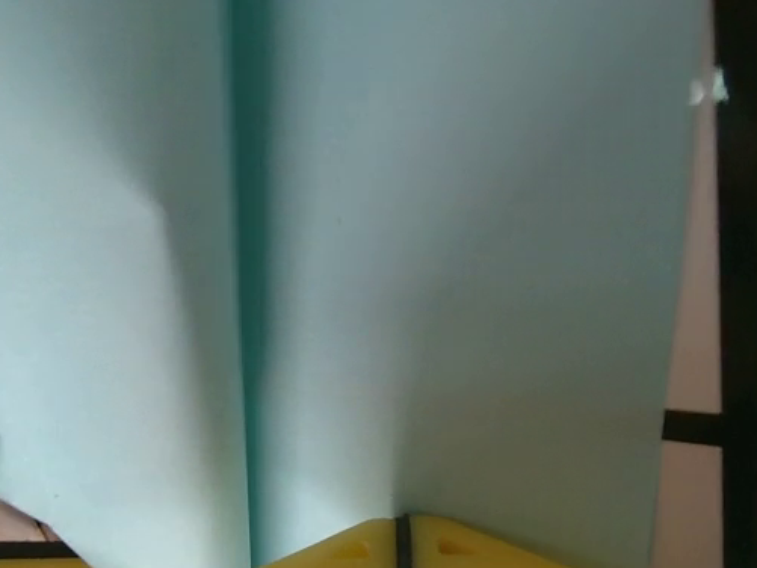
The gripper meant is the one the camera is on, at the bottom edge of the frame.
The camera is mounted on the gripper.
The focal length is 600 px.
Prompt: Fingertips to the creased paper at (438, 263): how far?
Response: about 48 mm

